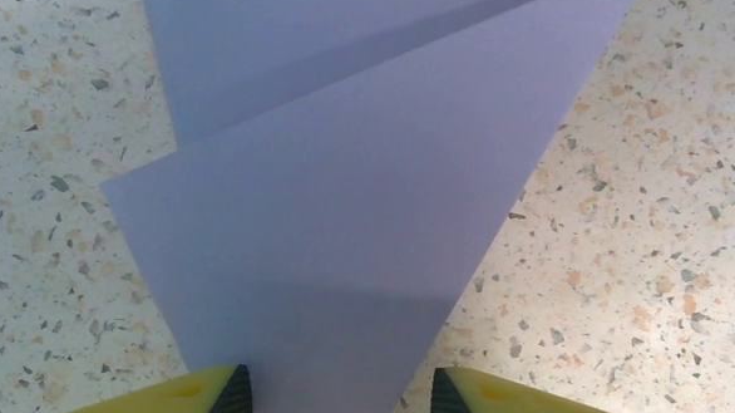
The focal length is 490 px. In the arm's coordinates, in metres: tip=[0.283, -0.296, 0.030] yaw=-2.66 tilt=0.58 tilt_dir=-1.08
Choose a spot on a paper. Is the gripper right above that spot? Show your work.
Paper: at (310, 237)
Spot straight below the gripper: (341, 371)
Error right in the picture ≈ -0.007 m
Error up in the picture ≈ 0.031 m
Picture right, in the arm's axes = (cos(yaw), sin(yaw)) = (cos(-2.66), sin(-2.66)) = (-0.886, -0.463)
Picture up, in the arm's axes = (-sin(yaw), cos(yaw)) = (0.463, -0.886)
Move = error right * picture right + error up * picture up = -0.007 * (-0.886, -0.463) + 0.031 * (0.463, -0.886) = (0.021, -0.024) m
Target = tip + move = (0.283, -0.296) + (0.021, -0.024) = (0.304, -0.320) m
Distance to move = sqrt(0.021^2 + (-0.024)^2) = 0.032 m
Lined up (within 0.02 m)? 0.032 >= 0.02, so no
